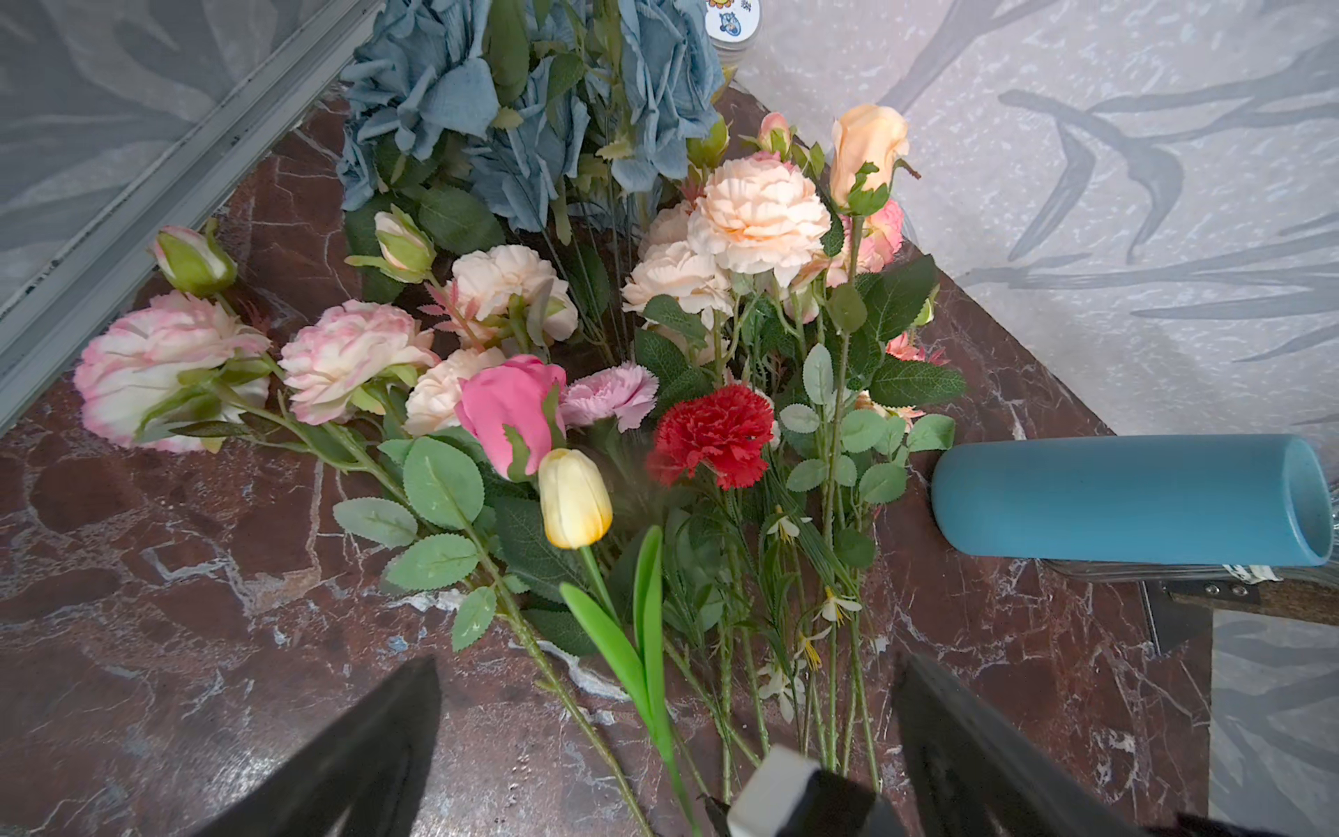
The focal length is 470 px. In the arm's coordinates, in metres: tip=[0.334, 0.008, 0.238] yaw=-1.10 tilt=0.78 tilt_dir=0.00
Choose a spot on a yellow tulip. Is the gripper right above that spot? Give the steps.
Yellow tulip: at (574, 495)
Spot straight below the gripper: (530, 581)
Gap right in the picture ≈ 0.007 m
Gap up in the picture ≈ 0.041 m
Picture right, in the arm's axes = (cos(yaw), sin(yaw)) = (cos(-1.10), sin(-1.10)) = (0.454, -0.891)
Picture up, in the arm's axes = (-sin(yaw), cos(yaw)) = (0.891, 0.454)
Move = gap right × picture right + gap up × picture up = 0.007 × (0.454, -0.891) + 0.041 × (0.891, 0.454) = (0.040, 0.012) m
Target = tip + move = (0.334, 0.008) + (0.040, 0.012) = (0.374, 0.020) m
Length of the move = √(0.040² + 0.012²) = 0.042 m
Lined up (within 0.02 m)? 0.042 ≥ 0.02, so no
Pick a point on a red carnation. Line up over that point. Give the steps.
Red carnation: at (713, 428)
Spot straight below the gripper: (530, 581)
Gap right in the picture ≈ 0.081 m
Gap up in the picture ≈ 0.075 m
Picture right, in the arm's axes = (cos(yaw), sin(yaw)) = (cos(-1.10), sin(-1.10)) = (0.454, -0.891)
Picture up, in the arm's axes = (-sin(yaw), cos(yaw)) = (0.891, 0.454)
Move = gap right × picture right + gap up × picture up = 0.081 × (0.454, -0.891) + 0.075 × (0.891, 0.454) = (0.104, -0.038) m
Target = tip + move = (0.334, 0.008) + (0.104, -0.038) = (0.438, -0.030) m
Length of the move = √(0.104² + (-0.038)²) = 0.111 m
Lined up to begin with (within 0.02 m)? 0.111 ≥ 0.02, so no
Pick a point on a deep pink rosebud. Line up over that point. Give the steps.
Deep pink rosebud: at (504, 393)
Spot straight below the gripper: (530, 581)
Gap right in the picture ≈ -0.023 m
Gap up in the picture ≈ 0.088 m
Picture right, in the arm's axes = (cos(yaw), sin(yaw)) = (cos(-1.10), sin(-1.10)) = (0.454, -0.891)
Picture up, in the arm's axes = (-sin(yaw), cos(yaw)) = (0.891, 0.454)
Move = gap right × picture right + gap up × picture up = -0.023 × (0.454, -0.891) + 0.088 × (0.891, 0.454) = (0.068, 0.060) m
Target = tip + move = (0.334, 0.008) + (0.068, 0.060) = (0.402, 0.068) m
Length of the move = √(0.068² + 0.060²) = 0.091 m
Lined up to begin with (within 0.02 m)? 0.091 ≥ 0.02, so no
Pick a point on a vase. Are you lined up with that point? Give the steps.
Vase: at (1099, 498)
Spot straight below the gripper: (530, 581)
Gap right in the picture ≈ 0.378 m
Gap up in the picture ≈ 0.046 m
Picture right, in the arm's axes = (cos(yaw), sin(yaw)) = (cos(-1.10), sin(-1.10)) = (0.454, -0.891)
Picture up, in the arm's axes = (-sin(yaw), cos(yaw)) = (0.891, 0.454)
Move = gap right × picture right + gap up × picture up = 0.378 × (0.454, -0.891) + 0.046 × (0.891, 0.454) = (0.213, -0.316) m
Target = tip + move = (0.334, 0.008) + (0.213, -0.316) = (0.547, -0.308) m
Length of the move = √(0.213² + (-0.316)²) = 0.381 m
Lined up (within 0.02 m)? 0.381 ≥ 0.02, so no
